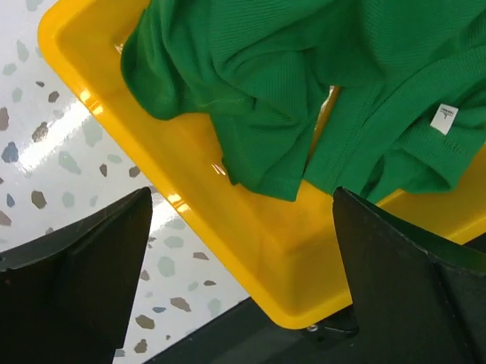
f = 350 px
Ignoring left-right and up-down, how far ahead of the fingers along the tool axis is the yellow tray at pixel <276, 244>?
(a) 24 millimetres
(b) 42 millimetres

b

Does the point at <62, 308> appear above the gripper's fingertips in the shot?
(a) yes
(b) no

b

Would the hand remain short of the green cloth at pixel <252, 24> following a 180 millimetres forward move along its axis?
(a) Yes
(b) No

b

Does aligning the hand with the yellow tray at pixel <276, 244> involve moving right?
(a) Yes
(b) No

a

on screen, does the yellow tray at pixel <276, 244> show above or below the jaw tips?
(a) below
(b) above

a

